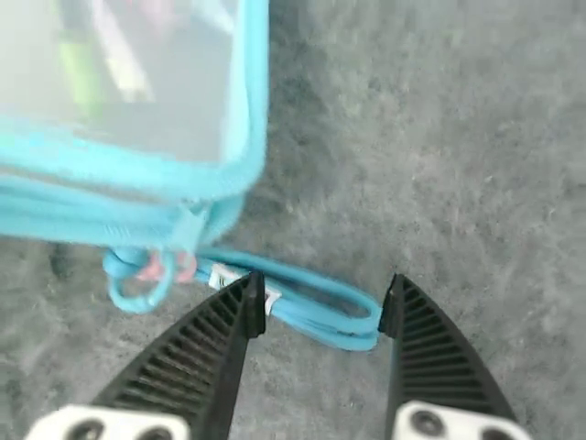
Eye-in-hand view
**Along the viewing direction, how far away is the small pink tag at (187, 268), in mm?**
~170 millimeters

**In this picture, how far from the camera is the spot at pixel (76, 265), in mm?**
~181 millimeters

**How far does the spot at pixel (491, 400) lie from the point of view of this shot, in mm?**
~83 millimeters

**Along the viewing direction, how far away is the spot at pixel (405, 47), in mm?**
~209 millimeters

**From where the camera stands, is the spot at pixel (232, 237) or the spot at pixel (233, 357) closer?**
the spot at pixel (233, 357)

